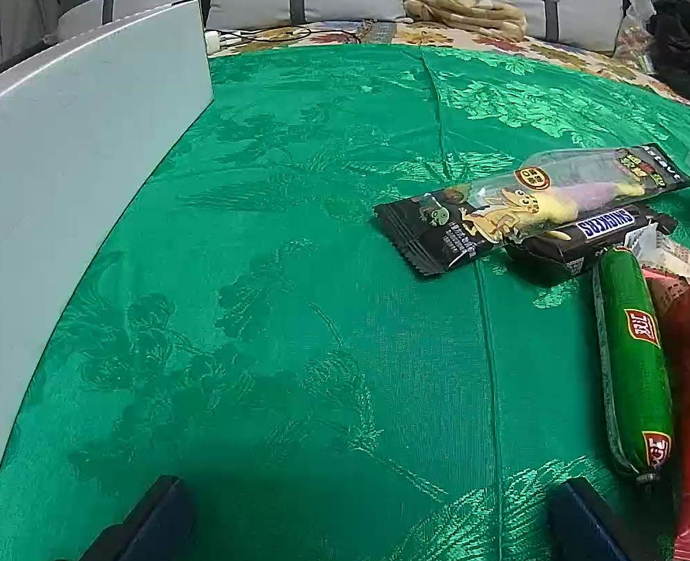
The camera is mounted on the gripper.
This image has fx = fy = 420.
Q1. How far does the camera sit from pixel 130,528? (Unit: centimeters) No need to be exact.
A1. approx. 7 cm

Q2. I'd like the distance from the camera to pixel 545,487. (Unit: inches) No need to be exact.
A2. approx. 4 in

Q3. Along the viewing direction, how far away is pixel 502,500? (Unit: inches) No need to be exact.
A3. approx. 4 in

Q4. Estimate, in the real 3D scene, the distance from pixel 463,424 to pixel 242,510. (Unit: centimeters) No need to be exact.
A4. approx. 7 cm

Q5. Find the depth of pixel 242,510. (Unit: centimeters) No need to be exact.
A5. approx. 10 cm

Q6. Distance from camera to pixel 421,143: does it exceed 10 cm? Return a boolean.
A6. true

